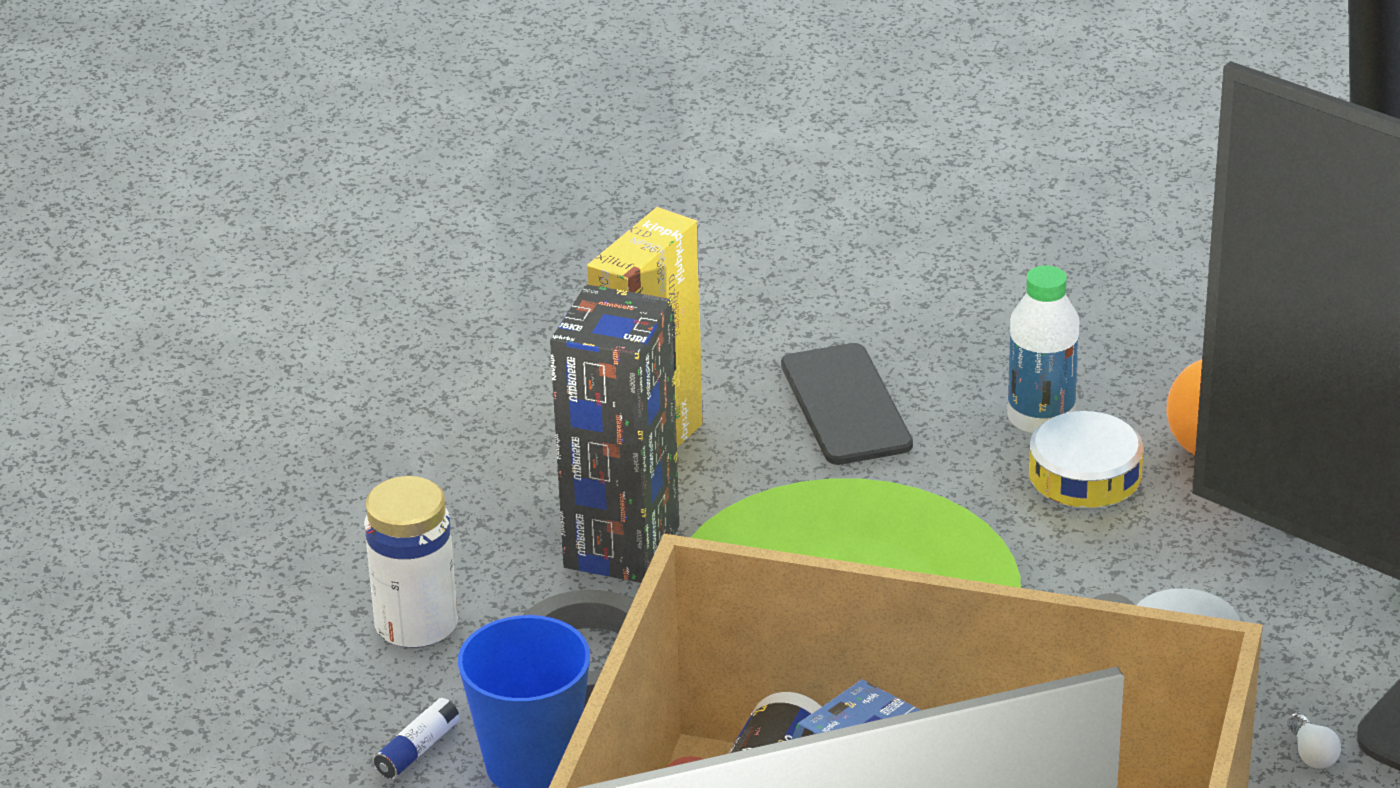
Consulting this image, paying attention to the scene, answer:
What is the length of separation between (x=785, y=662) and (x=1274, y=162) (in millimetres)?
466

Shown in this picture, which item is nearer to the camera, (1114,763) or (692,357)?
(1114,763)

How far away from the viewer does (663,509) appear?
2.60 m

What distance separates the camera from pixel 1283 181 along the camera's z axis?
2.33m

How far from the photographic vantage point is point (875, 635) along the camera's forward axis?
2358mm

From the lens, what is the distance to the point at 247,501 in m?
2.69

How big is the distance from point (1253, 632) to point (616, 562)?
52.5 cm

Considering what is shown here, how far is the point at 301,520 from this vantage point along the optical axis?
2667mm

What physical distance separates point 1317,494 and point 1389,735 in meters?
0.17

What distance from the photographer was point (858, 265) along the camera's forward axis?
2.93 metres

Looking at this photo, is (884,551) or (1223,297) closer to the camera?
(1223,297)

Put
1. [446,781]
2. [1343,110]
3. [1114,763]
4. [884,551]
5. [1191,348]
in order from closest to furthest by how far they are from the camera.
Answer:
[1114,763] → [1343,110] → [446,781] → [884,551] → [1191,348]

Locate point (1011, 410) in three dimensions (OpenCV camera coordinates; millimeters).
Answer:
(241, 13, 2739)

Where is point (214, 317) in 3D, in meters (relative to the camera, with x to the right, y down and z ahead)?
(-0.395, -0.062, 2.887)

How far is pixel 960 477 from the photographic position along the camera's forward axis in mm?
2690

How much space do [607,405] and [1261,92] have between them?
0.52 meters

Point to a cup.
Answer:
(524, 695)

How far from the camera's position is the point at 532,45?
3.23 metres

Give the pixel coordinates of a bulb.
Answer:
(1314,742)
